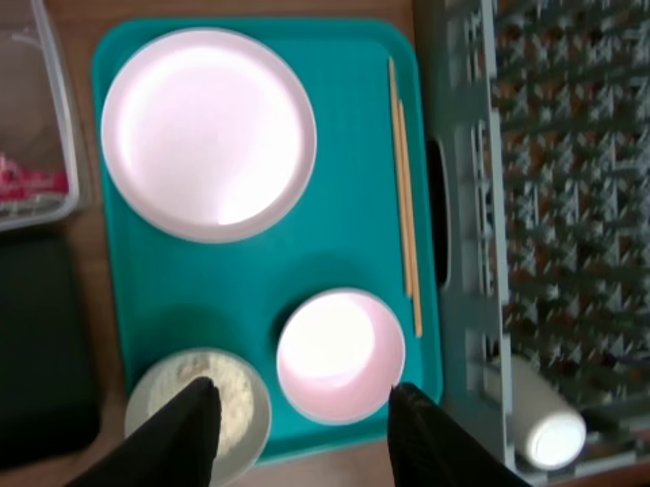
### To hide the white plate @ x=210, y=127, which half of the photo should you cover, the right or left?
left

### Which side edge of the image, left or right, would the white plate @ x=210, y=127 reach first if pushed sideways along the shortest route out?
left

